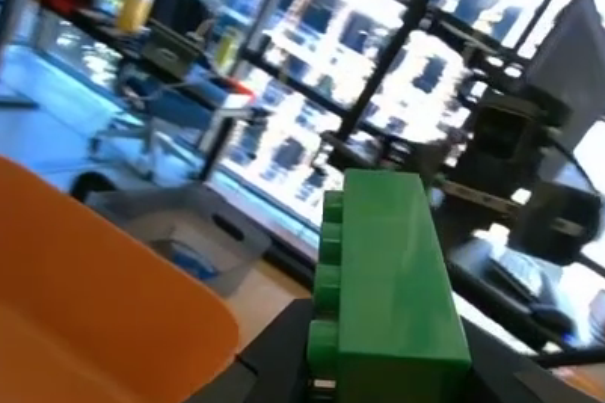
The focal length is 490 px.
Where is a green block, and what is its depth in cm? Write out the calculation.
Location: (396, 361)
Endpoints: (321, 321), (462, 333)
Size in the image = sqrt((462 - 321)**2 + (333 - 321)**2) = 142 px
Physical size ~ 2.3 cm
Depth = focal length * physical size / size in the image = 490 * 2.3 / 142 = 7.9 cm
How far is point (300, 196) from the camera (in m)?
3.567
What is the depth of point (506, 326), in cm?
105.8
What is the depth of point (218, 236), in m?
0.664
